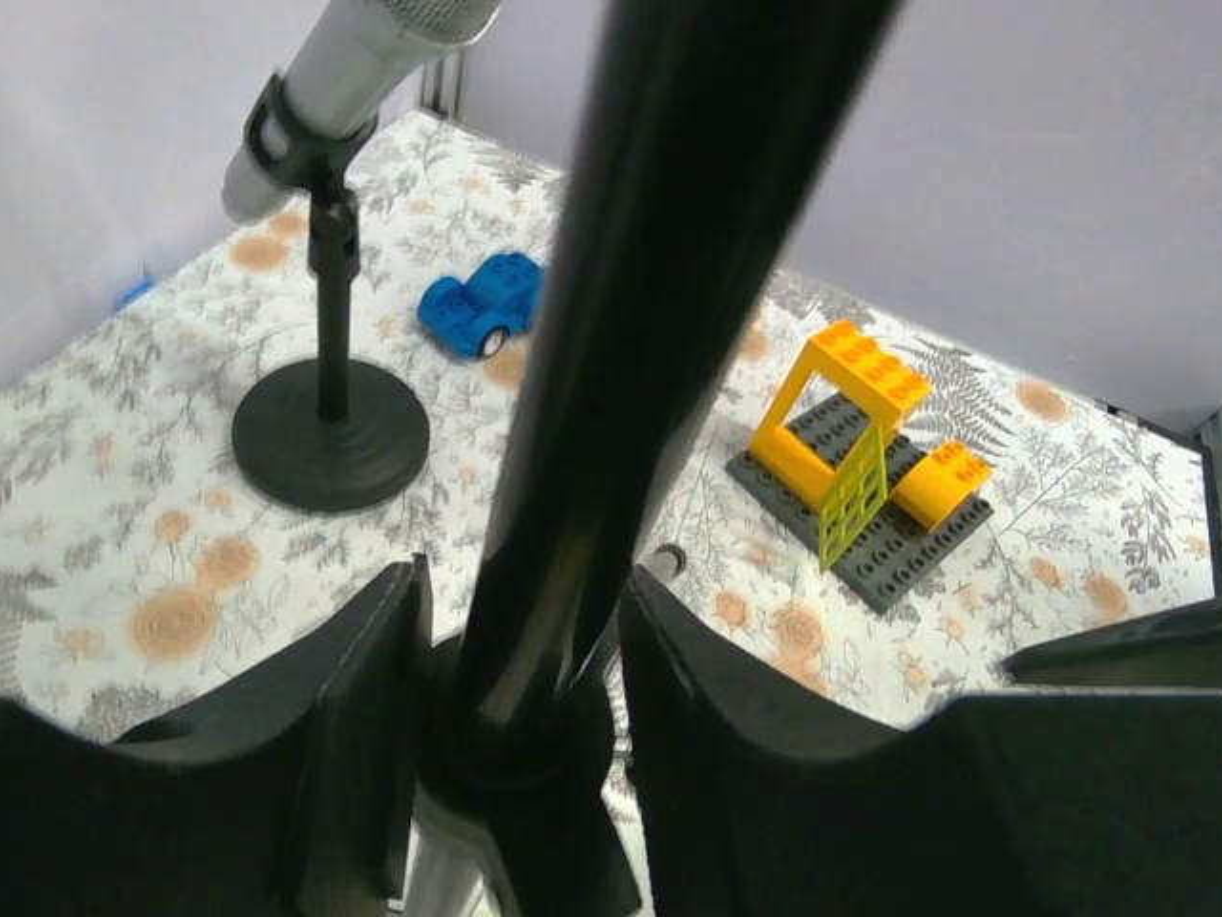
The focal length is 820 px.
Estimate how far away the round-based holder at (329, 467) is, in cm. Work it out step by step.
Actual size ≈ 10.9 cm
Opposite edges: (233, 435), (428, 435)
Size in the image = 428 − 233 = 195 px
Depth = focal length × actual size ÷ size in the image = 820 × 10.9 ÷ 195 = 45.8 cm
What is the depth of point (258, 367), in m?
0.513
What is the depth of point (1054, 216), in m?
0.635
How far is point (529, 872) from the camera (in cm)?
12.7
